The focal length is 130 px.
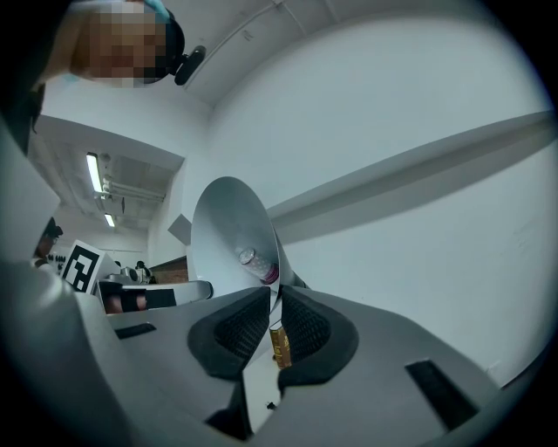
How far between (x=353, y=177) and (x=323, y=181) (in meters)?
0.12

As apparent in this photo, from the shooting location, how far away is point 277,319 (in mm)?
619

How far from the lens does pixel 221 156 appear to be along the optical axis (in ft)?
2.85

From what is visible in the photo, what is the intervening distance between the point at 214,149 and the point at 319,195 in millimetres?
973

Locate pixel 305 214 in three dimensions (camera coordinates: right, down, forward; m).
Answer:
(0.134, -0.035, 0.626)

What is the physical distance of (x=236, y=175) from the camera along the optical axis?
0.72 m

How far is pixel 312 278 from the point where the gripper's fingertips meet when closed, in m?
0.53

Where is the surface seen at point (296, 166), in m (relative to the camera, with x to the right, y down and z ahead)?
(0.073, -0.220, 0.498)

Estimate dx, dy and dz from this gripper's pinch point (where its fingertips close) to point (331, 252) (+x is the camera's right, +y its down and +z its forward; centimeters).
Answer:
(23.8, 8.1, 42.6)

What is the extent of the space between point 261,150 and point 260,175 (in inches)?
5.75

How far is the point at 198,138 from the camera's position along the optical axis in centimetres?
104.2

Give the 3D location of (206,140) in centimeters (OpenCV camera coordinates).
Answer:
(-72.7, -82.7, 111.4)

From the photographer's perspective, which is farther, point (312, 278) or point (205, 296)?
point (312, 278)

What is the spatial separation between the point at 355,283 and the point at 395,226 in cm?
27.3

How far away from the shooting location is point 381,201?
443mm

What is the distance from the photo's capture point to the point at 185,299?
0.11 meters

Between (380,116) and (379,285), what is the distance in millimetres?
626

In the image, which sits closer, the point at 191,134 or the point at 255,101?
the point at 255,101

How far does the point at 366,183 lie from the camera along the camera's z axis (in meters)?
0.48

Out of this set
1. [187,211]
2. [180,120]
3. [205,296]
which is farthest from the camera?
[180,120]

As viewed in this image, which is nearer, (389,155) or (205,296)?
(205,296)

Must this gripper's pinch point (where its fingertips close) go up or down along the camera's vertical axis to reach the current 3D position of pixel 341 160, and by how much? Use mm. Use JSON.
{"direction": "up", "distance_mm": 262}

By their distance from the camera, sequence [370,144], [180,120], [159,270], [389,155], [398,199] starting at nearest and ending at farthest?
1. [389,155]
2. [370,144]
3. [398,199]
4. [180,120]
5. [159,270]

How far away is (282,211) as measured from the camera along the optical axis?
639 mm

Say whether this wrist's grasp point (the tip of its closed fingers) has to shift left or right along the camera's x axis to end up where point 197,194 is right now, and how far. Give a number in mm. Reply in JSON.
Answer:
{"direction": "left", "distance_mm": 557}

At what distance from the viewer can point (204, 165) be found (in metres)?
0.94

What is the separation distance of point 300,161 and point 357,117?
11.10 inches
